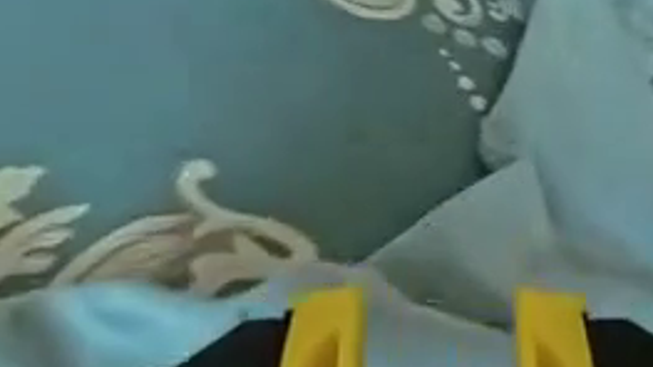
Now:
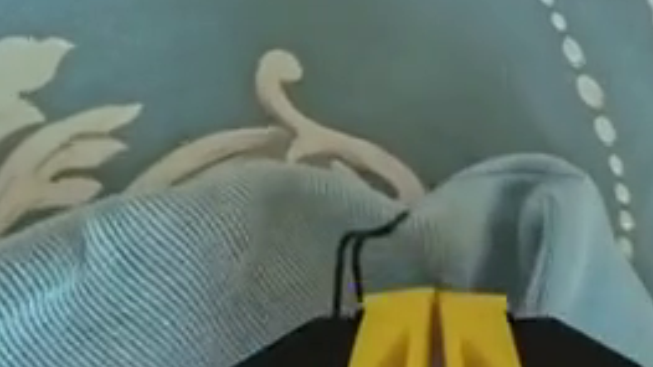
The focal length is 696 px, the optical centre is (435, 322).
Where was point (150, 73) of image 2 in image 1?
[102, 184]
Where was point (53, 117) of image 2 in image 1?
[28, 216]
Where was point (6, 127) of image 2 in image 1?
out of view
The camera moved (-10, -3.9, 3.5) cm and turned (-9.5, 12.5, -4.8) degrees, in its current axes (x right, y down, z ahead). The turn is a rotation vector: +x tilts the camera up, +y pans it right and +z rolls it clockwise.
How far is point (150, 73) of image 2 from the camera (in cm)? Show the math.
In image 1: (102, 184)
Lens distortion: too large to triangulate
Estimated depth ≈ 17.0 cm
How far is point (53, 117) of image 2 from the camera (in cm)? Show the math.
In image 1: (28, 216)
Lens distortion: too large to triangulate
Estimated depth ≈ 15.0 cm
